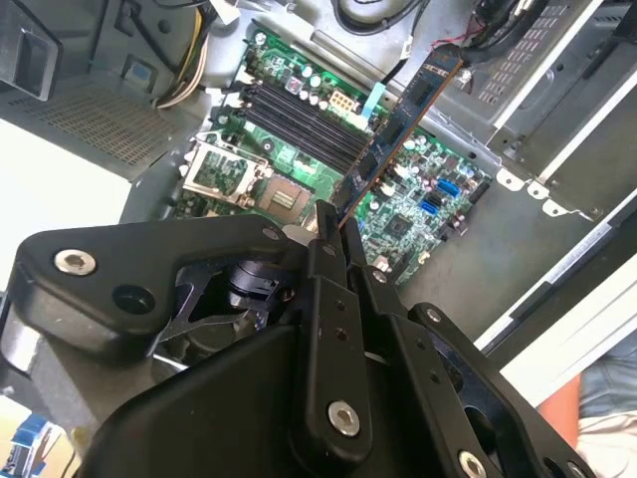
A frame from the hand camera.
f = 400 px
Query: What's the distance from my viewpoint to the motherboard seen at [408, 209]? [cm] Roughly is fine. Spell it out.
Result: thirty-eight centimetres
Query: How far does the surface at [95, 429] lie from the point of view of this shot? [cm] Roughly is fine. Spell it out.
Result: six centimetres
Query: closer one? the surface at [187, 111] / the ram seen at [398, 130]
Result: the ram seen at [398, 130]
Query: What's the distance from my viewpoint to the surface at [154, 142]? [cm] Roughly is fine. Spell it out.
Result: twenty-seven centimetres
Query: What is the depth value of the surface at [254, 293]? [cm] Roughly is fine. Spell it out.
Result: eleven centimetres
